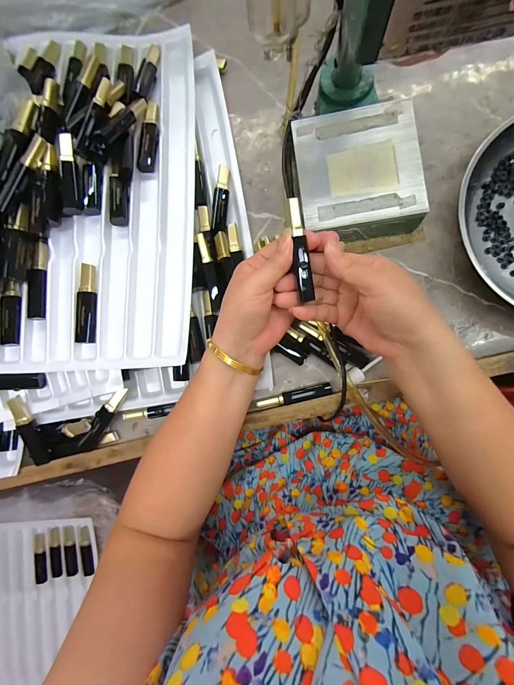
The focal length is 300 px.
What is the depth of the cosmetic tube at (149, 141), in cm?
34.5
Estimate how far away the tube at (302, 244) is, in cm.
24.6
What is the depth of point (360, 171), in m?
0.305
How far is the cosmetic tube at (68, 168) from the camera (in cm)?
32.2
